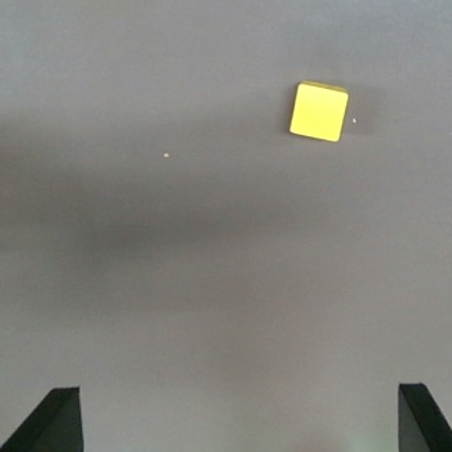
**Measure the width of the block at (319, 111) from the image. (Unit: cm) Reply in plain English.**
Roughly 5.4 centimetres.

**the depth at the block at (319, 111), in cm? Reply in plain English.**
About 53.3 centimetres from the camera.

